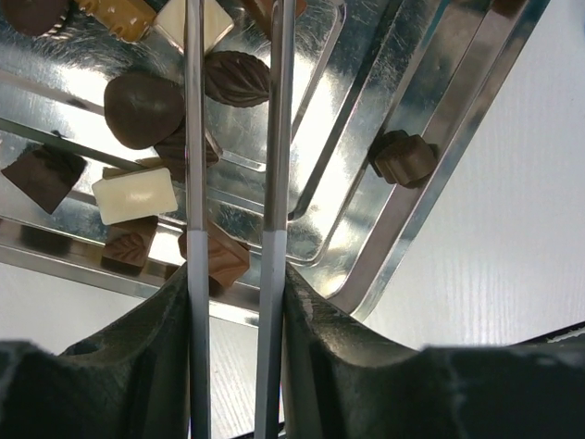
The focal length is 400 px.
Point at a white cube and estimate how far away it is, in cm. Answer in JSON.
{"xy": [133, 195], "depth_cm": 18.5}
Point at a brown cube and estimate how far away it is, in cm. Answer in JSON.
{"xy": [229, 251], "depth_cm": 20.5}
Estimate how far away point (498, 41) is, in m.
0.19
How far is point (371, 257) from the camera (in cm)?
23.0
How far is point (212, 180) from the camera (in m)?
0.21
